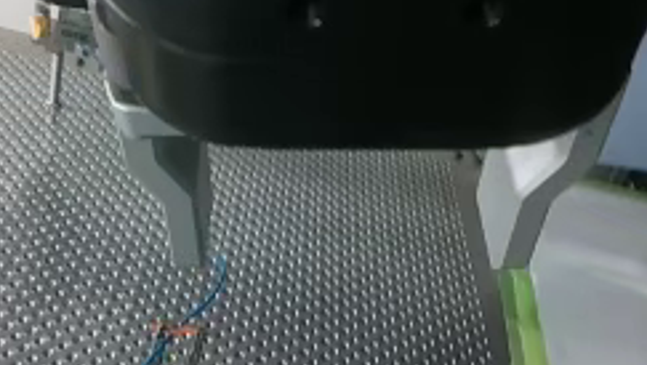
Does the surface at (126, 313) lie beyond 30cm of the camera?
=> yep
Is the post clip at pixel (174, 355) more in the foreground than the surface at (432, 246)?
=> yep
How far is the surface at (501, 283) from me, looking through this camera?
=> 0.920m
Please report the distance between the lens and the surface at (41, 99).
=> 0.964m
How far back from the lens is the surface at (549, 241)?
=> 1.026m
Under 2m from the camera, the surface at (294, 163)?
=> yep
